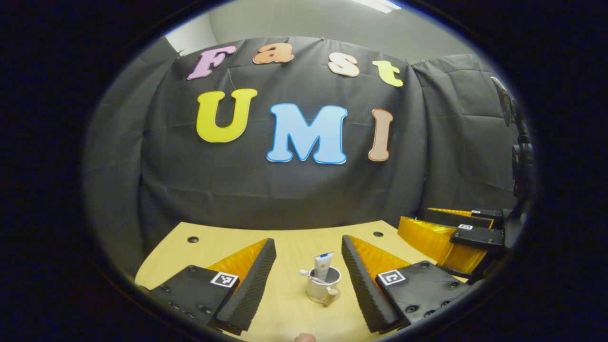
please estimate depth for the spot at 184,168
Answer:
55.0 centimetres.
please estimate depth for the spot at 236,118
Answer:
56.3 centimetres.
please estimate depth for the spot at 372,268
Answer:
7.4 centimetres.
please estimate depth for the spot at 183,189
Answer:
56.0 centimetres.
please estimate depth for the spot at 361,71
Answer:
59.6 centimetres.
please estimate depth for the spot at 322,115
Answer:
61.4 centimetres.
